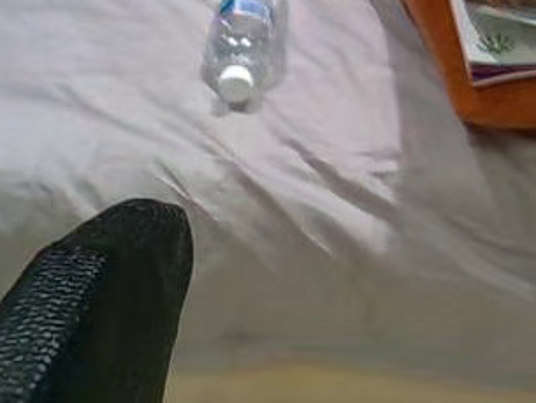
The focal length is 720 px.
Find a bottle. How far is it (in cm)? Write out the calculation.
Pixel: (245, 39)
Edges: (212, 29), (280, 35)
Apparent size = sqrt((280 - 212)**2 + (35 - 29)**2) = 68 px
True size ~ 6.1 cm
Depth = focal length * true size / apparent size = 720 * 6.1 / 68 = 64.6 cm
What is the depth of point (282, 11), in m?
0.704
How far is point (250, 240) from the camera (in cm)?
53.9
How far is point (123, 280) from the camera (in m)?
0.075
